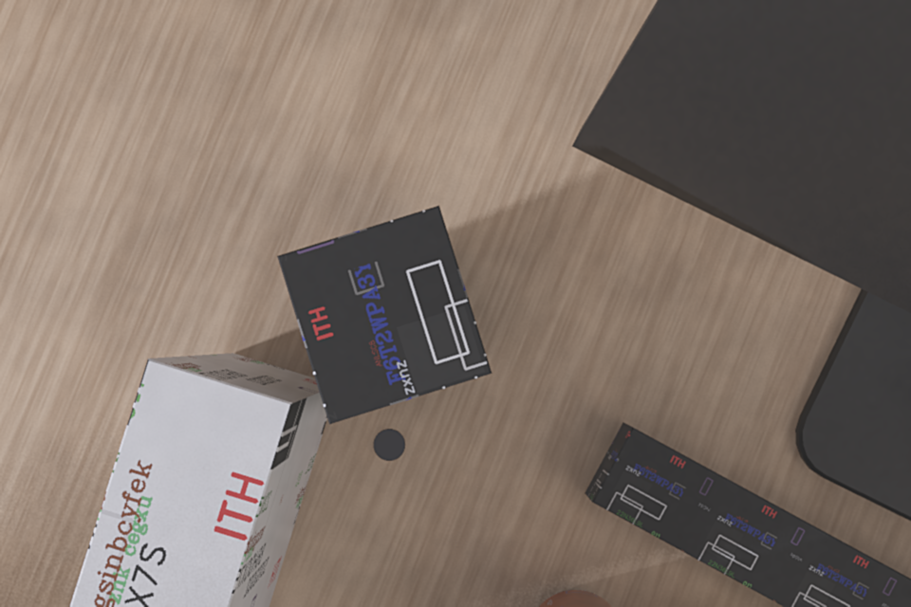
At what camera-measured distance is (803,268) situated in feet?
2.367

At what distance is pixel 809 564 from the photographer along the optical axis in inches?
26.63

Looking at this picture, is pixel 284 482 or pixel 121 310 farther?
pixel 121 310

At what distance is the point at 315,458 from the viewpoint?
2.357 feet

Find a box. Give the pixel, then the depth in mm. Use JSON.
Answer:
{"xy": [384, 314], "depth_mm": 521}

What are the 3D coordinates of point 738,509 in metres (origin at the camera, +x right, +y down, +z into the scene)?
(0.150, 0.109, 0.677)

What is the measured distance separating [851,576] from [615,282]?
0.202 meters

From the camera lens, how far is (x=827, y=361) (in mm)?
714

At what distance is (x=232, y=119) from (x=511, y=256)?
0.177 m

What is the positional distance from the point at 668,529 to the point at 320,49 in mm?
328

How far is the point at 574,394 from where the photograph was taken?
71.9 cm

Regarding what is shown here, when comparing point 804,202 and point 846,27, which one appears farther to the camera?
point 804,202

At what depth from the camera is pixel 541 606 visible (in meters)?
0.706

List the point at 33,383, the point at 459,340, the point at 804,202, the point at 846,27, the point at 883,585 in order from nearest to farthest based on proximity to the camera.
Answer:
the point at 846,27 → the point at 804,202 → the point at 459,340 → the point at 883,585 → the point at 33,383

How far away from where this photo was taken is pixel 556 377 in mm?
720

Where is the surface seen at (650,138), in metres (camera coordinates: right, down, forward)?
(0.075, -0.063, 0.492)

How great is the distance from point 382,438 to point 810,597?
0.246m

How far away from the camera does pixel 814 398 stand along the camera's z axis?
71.0 centimetres
